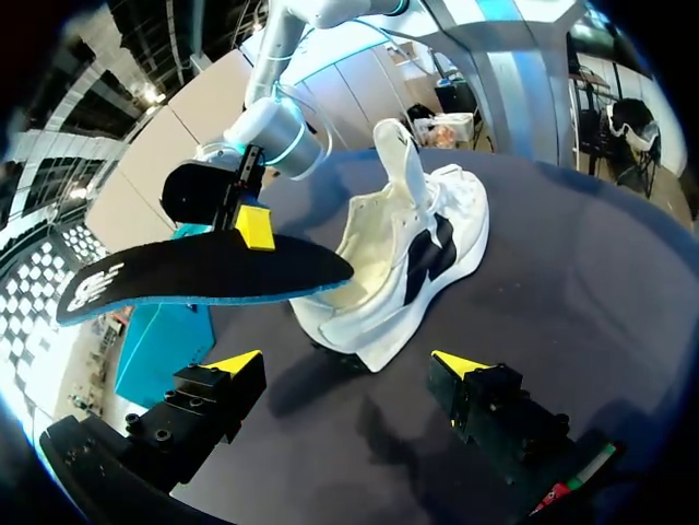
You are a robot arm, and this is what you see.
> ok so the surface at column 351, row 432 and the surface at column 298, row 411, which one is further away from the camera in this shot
The surface at column 298, row 411
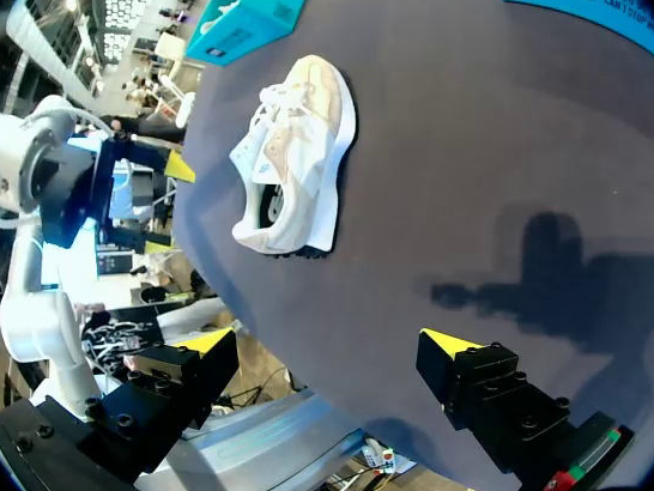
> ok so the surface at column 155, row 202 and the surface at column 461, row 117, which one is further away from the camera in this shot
The surface at column 155, row 202
